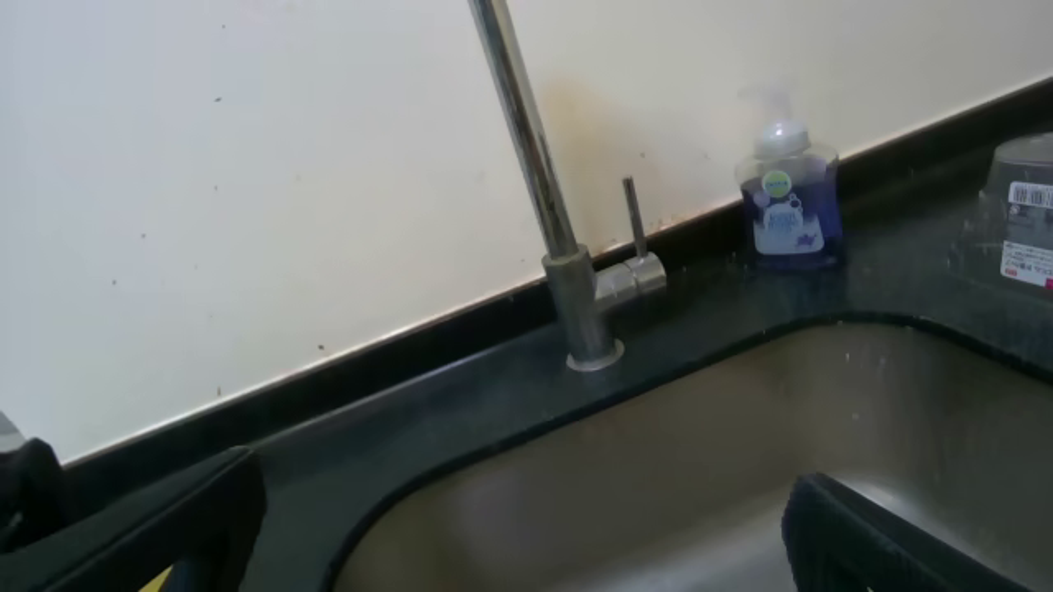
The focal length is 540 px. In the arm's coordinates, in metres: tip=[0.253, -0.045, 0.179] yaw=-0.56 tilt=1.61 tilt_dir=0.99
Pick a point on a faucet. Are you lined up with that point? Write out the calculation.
Faucet: at (579, 305)
Where the gripper would land if lowered vertically: below the image
Gap right in the image: about -0.004 m
Gap up in the image: about 0.307 m
Image right, in the arm's axes = (cos(yaw), sin(yaw)) = (cos(-0.56), sin(-0.56)) = (0.847, -0.531)
Image up, in the arm's axes = (-sin(yaw), cos(yaw)) = (0.531, 0.847)
Move = gap right * image right + gap up * image up = -0.004 * (0.847, -0.531) + 0.307 * (0.531, 0.847) = (0.160, 0.262) m
Target = tip + move = (0.253, -0.045) + (0.160, 0.262) = (0.413, 0.217) m
Distance to move = sqrt(0.160^2 + 0.262^2) = 0.307 m
Lined up (within 0.02 m)? 0.307 >= 0.02, so no
